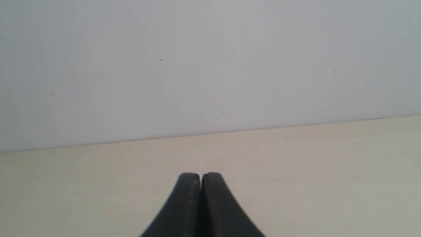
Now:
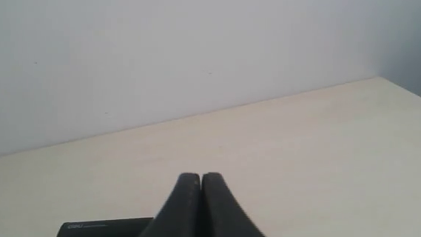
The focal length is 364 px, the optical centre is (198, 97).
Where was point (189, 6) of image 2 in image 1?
[333, 7]
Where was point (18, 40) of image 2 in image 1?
[149, 37]
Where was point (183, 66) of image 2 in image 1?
[315, 71]
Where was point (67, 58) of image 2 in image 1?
[194, 56]
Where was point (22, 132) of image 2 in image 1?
[147, 121]
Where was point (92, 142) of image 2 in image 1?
[211, 140]
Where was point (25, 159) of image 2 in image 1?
[149, 149]
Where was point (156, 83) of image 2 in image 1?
[282, 87]
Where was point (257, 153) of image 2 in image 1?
[400, 193]
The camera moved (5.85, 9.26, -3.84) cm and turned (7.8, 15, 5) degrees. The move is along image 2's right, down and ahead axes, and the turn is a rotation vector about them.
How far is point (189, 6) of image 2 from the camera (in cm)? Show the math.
Match in image 1: (333, 7)
Lens distortion: small
Without the rotation = (333, 7) rotated by (-7.8, -15, -5) degrees = (225, 55)
Disparity in y = 55 - 6 = 49 px
Pixels from centre = 55 - 97 = -42 px
Depth = (focal length * move down - pixels from centre * move ahead) / disparity = (364 * 9.26 - (-42) * (-3.84)) / 49 = (3370.64 - 161.28) / 49 = 3209.36 / 49 = 65.5 cm
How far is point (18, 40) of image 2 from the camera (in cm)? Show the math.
Match in image 1: (149, 37)
Lens distortion: small
Without the rotation = (149, 37) rotated by (-7.8, -15, -5) degrees = (44, 94)
Disparity in y = 94 - 40 = 54 px
Pixels from centre = 94 - 97 = -3 px
Depth = (focal length * move down - pixels from centre * move ahead) / disparity = (364 * 9.26 - (-3) * (-3.84)) / 54 = (3370.64 - 11.52) / 54 = 3359.12 / 54 = 62.2 cm
